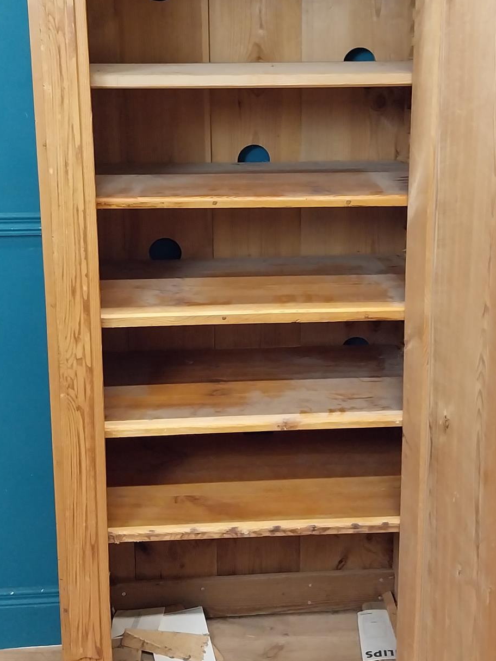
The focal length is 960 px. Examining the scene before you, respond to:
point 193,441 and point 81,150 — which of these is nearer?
point 81,150

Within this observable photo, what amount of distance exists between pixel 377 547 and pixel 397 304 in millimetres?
885

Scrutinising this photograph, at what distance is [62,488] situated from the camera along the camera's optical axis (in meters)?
1.88

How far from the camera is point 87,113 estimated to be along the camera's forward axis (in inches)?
65.9

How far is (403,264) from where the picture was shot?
2.17m

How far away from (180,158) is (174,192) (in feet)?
1.28

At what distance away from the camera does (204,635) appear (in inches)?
93.2

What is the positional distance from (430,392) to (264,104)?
31.3 inches

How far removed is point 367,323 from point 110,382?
0.67 meters

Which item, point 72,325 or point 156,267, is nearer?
point 72,325

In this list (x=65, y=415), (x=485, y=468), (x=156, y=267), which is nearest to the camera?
(x=485, y=468)

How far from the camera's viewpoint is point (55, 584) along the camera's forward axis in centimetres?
249

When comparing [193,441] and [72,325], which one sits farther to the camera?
[193,441]

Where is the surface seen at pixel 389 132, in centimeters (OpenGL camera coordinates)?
(33, 46, -219)

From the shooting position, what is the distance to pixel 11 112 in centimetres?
217

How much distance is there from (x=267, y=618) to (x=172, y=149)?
3.96ft

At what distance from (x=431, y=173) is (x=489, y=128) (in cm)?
27

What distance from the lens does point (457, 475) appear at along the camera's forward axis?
1662 mm

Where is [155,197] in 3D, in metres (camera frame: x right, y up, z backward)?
(-0.17, 0.25, -1.77)

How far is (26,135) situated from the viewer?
2.19 metres

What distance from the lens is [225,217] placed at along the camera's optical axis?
7.37ft

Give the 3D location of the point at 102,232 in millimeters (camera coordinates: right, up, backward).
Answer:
(-338, 229, -2223)

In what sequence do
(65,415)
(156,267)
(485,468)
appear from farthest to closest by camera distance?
(156,267)
(65,415)
(485,468)
